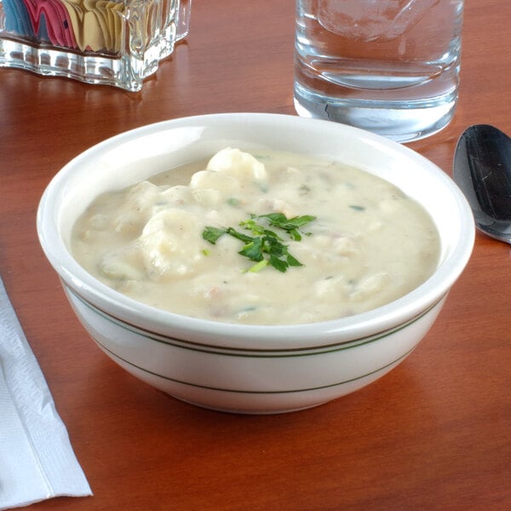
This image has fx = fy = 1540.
Please determine how far apart the white ceramic bowl seen at (252, 348) and the creamy soup seen at (258, 240) are. Reply in plain English.
As the crow flies, the white ceramic bowl seen at (252, 348) to the creamy soup seen at (258, 240) is 7.8 cm.
Please estimate how far pixel (467, 416) lies from the chopped parsley garnish seen at (265, 239). Reply in plain English.
The straight-line distance between pixel (467, 416) and the chopped parsley garnish seen at (265, 239) is 10.0 cm.
From where this photo was taken, how far away is the bowl rim seen at (248, 330)? Reply in plain English.
The bowl rim seen at (248, 330) has a depth from the camera of 50.3 cm.
Figure out whether the creamy soup seen at (258, 240) or pixel (304, 2) is nearer the camera. Reply in plain English.
Between pixel (304, 2) and the creamy soup seen at (258, 240), the lens is nearest to the creamy soup seen at (258, 240).
Along the viewing direction, how far away is the white ceramic bowl seen at (252, 348)? Reply in plain English.
The white ceramic bowl seen at (252, 348) lies at roughly 50.8 cm from the camera.
